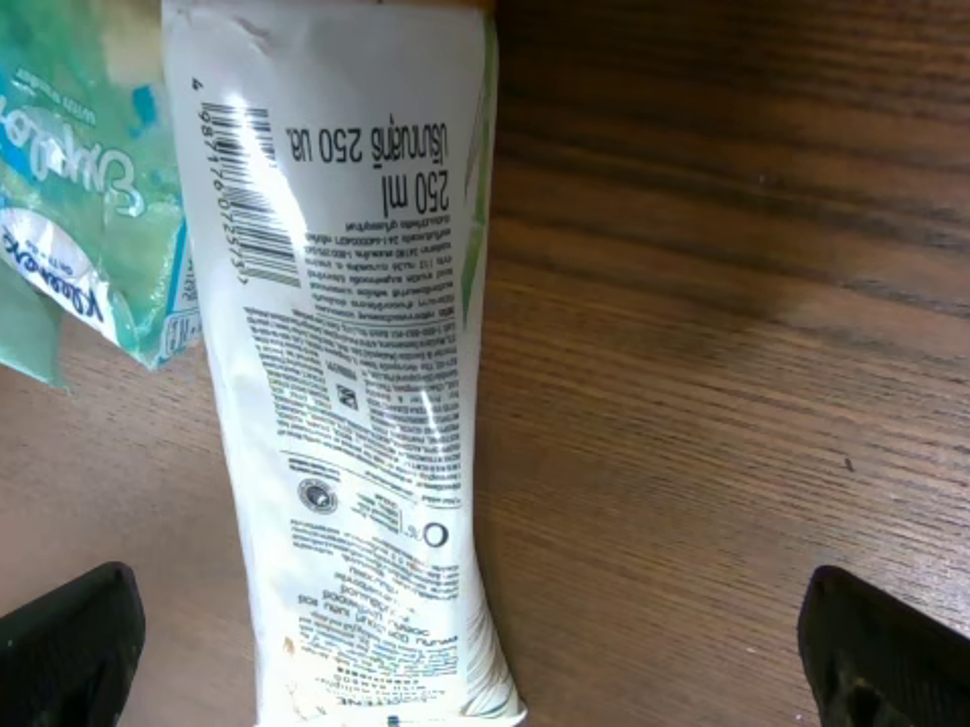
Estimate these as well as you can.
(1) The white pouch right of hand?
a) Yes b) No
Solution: b
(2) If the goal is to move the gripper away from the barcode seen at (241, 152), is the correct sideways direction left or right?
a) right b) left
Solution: a
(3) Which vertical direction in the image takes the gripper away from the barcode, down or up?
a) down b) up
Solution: a
